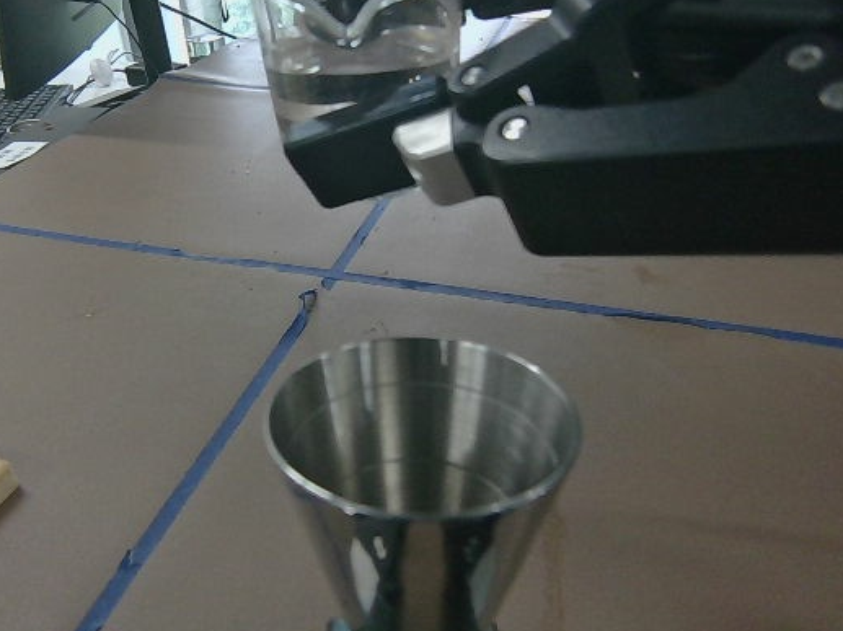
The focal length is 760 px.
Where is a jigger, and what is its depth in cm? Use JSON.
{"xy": [424, 450], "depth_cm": 21.4}
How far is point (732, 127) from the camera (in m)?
0.108
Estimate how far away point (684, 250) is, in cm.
12.1
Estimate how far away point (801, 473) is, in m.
0.375
